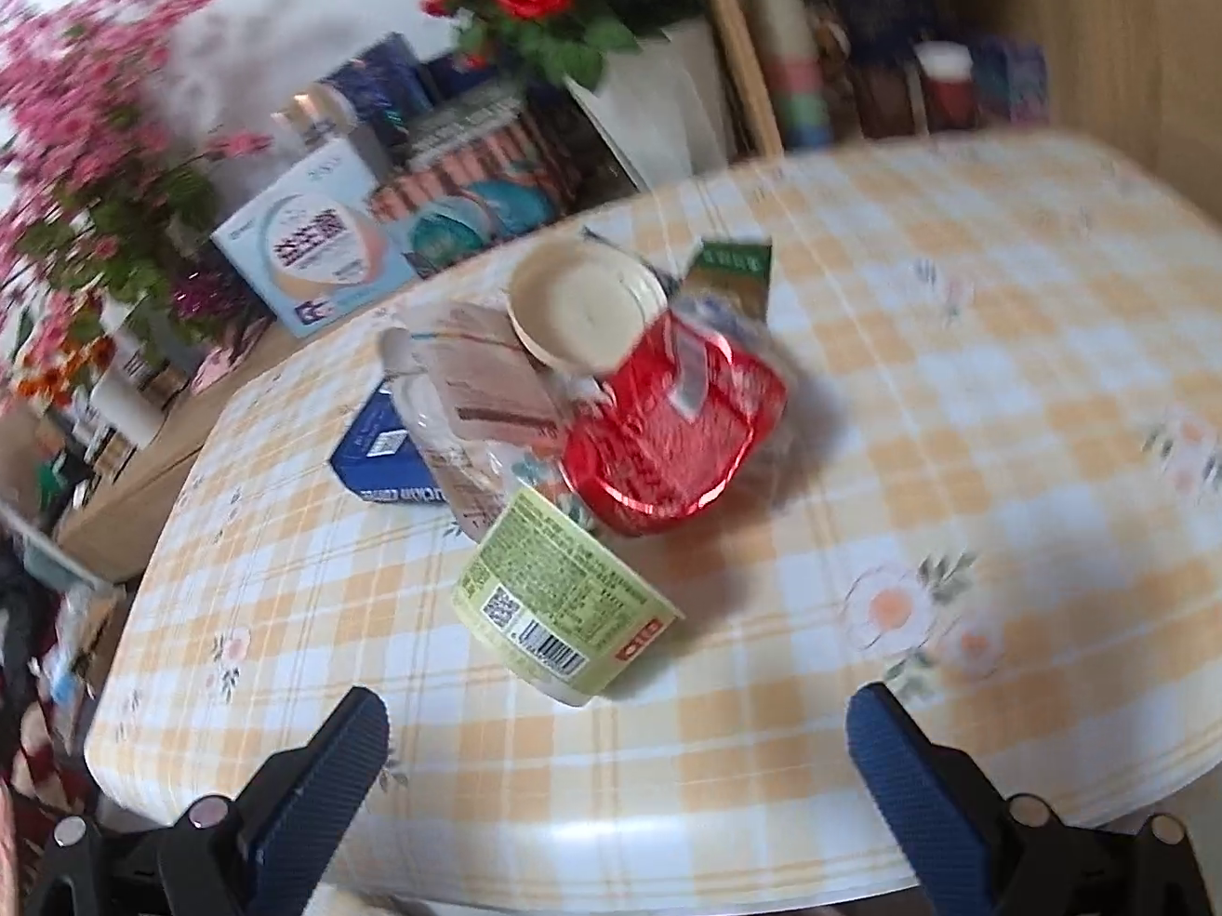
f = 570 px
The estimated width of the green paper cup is seven centimetres.
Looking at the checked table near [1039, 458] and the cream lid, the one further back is the cream lid.
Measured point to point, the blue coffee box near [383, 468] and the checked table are thirty-six centimetres apart.
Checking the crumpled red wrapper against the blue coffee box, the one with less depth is the crumpled red wrapper.
